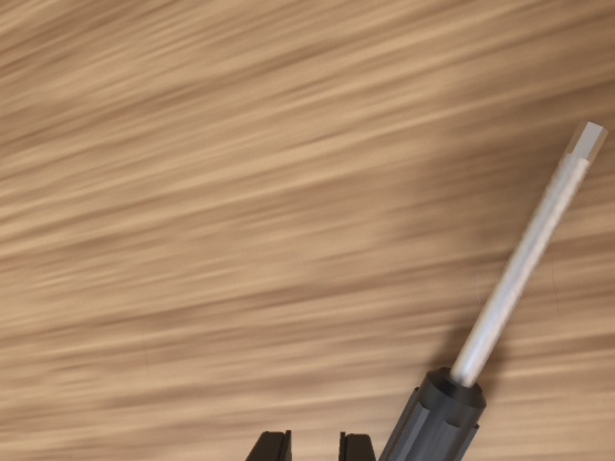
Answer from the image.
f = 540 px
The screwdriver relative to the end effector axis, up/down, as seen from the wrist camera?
Up by 0.4 centimetres

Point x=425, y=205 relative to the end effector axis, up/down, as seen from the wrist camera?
Up by 5.4 centimetres

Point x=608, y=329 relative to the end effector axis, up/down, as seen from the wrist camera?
Up by 2.0 centimetres

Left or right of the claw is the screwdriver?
Right

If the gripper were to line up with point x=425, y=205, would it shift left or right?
Right

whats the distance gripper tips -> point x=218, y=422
~8.5 centimetres

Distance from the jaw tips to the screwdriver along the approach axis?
~2.3 centimetres

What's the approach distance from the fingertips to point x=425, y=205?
~5.6 centimetres

